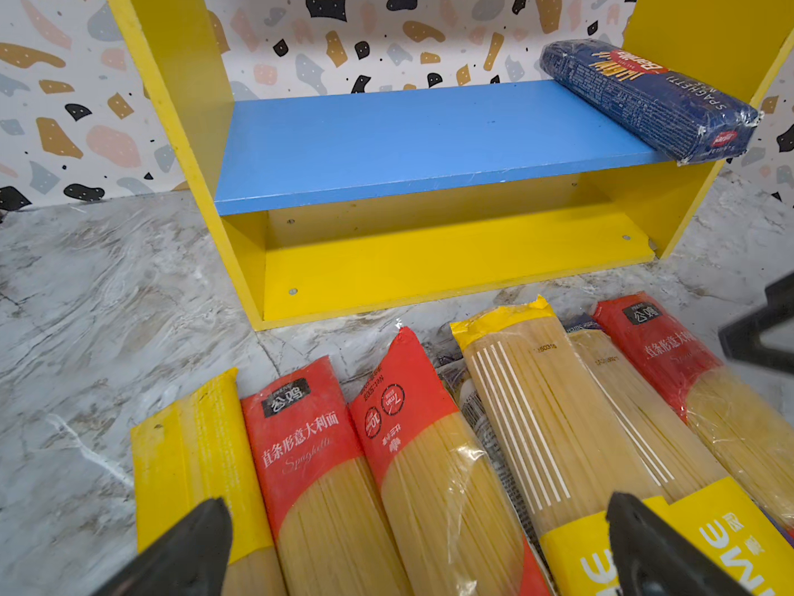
<question>Using the yellow pack @ (191, 442) as the anchor, say whether the red spaghetti pack @ (474, 573) is right or left of it in the image.</question>
<answer>right</answer>
<question>Considering only down and up in the image, which one brings the gripper closer to the red spaghetti pack @ (474, 573)?</question>
<answer>down</answer>
<question>Going by the picture alone, is the yellow pack @ (191, 442) up or down from the red spaghetti pack @ (474, 573)? One word.</question>
<answer>up</answer>
